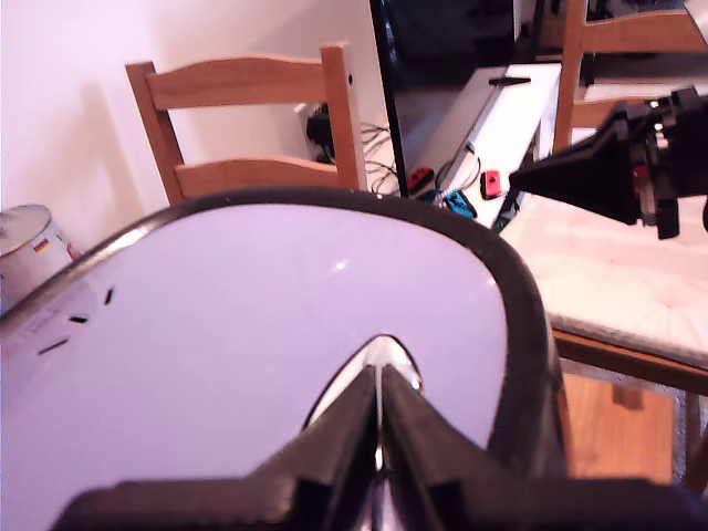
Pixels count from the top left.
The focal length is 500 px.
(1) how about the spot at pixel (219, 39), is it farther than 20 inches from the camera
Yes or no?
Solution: Yes
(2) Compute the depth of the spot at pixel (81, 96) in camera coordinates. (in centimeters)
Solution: Maybe 63.1 centimeters.
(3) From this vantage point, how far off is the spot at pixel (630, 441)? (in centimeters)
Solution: About 31.6 centimeters.
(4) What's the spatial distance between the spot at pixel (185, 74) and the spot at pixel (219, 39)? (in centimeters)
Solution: Straight line: 25.2 centimeters.
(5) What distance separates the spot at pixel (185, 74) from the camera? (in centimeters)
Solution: 60.9 centimeters or so.
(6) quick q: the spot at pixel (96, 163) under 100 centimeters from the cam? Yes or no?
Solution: Yes
